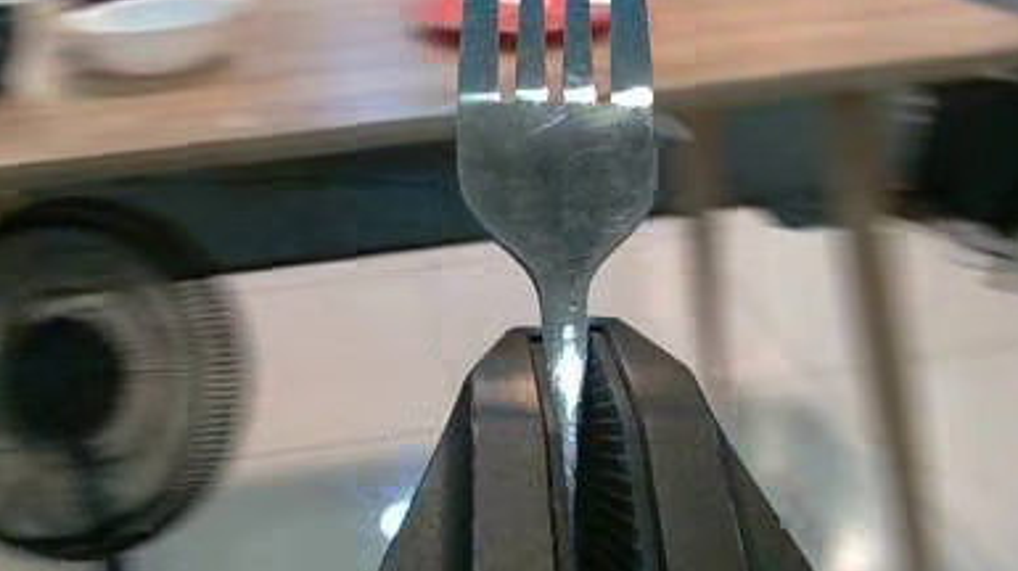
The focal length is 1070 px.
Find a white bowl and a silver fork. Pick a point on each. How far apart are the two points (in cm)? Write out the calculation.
White bowl: pixel (173, 33), depth ≈ 90.1 cm
Silver fork: pixel (556, 167), depth ≈ 11.7 cm
Difference across the image ≈ 28.6 cm
Depth difference = 90.1 − 11.7 = 78.4 cm
Straight-line distance = √(difference across the image² + depth difference²) = √(28.6² + 78.4²) = 83.5 cm
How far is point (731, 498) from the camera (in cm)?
7.8
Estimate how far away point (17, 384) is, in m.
0.91
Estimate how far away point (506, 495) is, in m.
0.08
